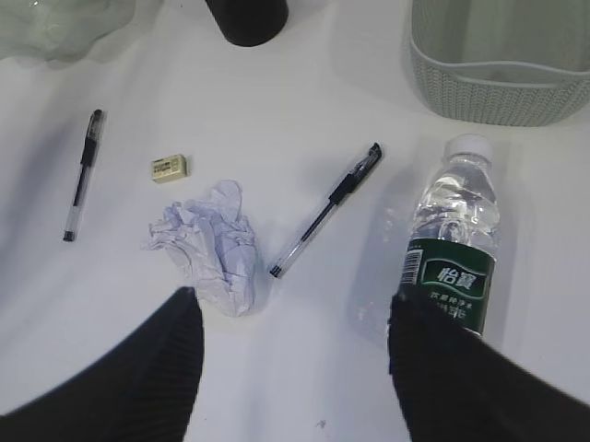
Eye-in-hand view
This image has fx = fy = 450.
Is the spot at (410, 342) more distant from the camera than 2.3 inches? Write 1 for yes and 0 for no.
1
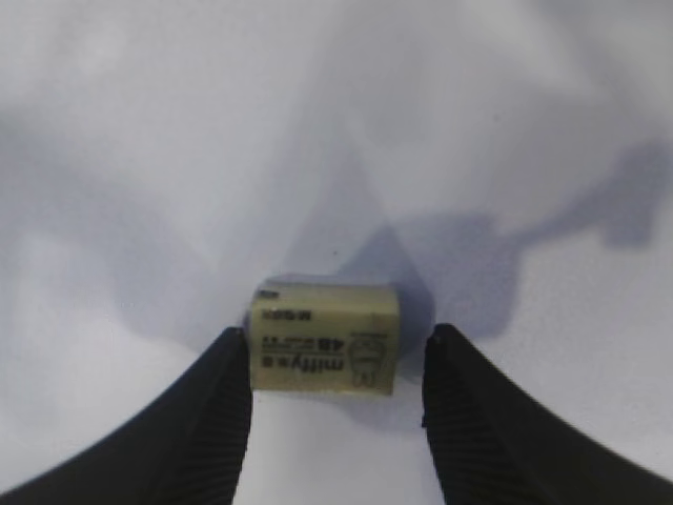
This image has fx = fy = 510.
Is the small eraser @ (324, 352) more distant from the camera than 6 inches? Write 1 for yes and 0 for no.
0
